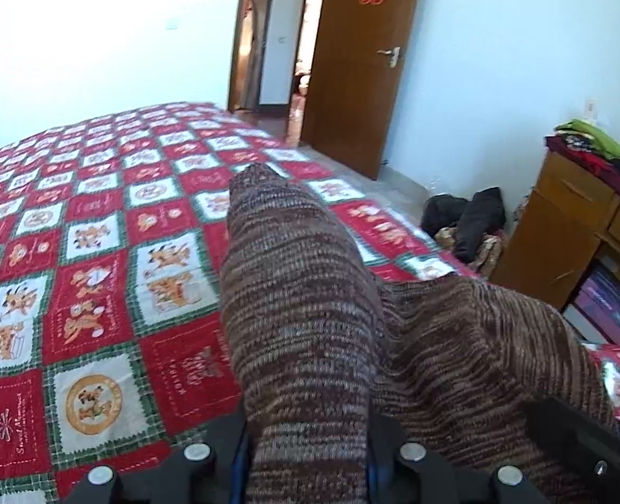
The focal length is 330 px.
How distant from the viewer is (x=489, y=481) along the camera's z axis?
57 millimetres

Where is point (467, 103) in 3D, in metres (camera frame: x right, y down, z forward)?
(0.919, -0.921, 1.656)

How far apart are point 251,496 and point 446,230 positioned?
1.50m

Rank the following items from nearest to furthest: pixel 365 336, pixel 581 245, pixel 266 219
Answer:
1. pixel 365 336
2. pixel 266 219
3. pixel 581 245

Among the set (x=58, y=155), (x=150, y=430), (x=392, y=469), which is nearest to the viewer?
(x=392, y=469)

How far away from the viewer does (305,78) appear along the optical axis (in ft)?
13.16

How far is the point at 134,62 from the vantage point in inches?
64.28

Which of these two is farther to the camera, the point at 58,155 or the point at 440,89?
the point at 440,89

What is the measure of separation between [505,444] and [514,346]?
0.155ft

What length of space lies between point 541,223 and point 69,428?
4.398 feet

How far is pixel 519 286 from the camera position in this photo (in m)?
1.12

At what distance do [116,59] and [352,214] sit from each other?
80.28 inches

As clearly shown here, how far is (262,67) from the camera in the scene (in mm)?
3655

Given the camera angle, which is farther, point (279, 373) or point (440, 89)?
point (440, 89)

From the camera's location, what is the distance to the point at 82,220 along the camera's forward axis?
387 mm

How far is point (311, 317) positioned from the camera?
9.6cm

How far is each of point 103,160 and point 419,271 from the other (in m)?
0.65

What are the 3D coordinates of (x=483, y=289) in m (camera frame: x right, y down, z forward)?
(0.094, 0.017, 0.159)

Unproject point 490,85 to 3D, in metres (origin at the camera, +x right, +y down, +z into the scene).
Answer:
(0.999, -0.989, 1.490)

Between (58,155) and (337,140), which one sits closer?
(58,155)

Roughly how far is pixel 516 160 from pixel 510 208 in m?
0.28

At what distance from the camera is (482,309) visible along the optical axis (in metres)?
0.14

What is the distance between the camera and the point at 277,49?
3.62m
